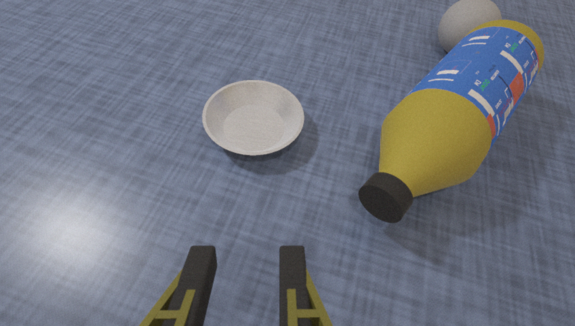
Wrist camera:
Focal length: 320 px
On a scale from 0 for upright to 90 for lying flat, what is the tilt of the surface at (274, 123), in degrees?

roughly 90 deg

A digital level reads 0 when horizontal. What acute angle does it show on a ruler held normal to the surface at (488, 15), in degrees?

roughly 54 deg

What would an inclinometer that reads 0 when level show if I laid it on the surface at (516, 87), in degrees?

roughly 45 deg

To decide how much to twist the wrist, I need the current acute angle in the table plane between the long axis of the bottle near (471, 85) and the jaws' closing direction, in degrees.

roughly 48 deg

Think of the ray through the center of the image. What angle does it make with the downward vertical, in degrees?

roughly 35 deg

